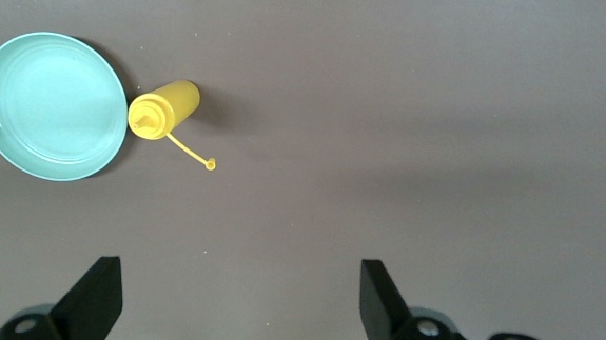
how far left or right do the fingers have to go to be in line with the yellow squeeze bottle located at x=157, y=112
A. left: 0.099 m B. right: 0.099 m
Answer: A
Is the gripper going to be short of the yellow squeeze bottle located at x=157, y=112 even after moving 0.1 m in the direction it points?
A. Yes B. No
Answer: A
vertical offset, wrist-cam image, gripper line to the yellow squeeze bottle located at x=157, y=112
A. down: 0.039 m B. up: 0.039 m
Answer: B
